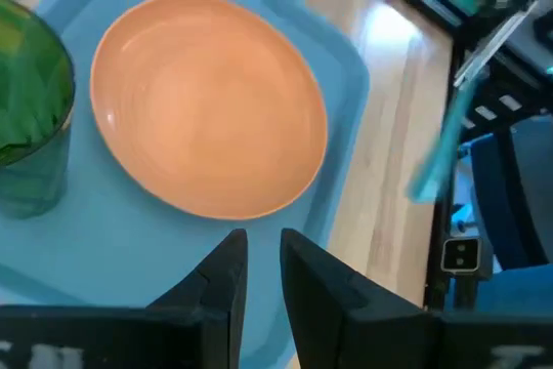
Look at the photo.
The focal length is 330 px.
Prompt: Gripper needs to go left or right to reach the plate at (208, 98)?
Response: left

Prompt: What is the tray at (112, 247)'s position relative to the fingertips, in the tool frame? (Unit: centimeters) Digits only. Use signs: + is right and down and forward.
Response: (-11.3, +9.1, +15.4)

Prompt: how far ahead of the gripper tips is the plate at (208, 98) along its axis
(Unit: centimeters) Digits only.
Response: 27.2

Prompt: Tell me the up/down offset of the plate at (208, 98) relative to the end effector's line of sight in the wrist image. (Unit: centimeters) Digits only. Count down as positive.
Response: -2.3

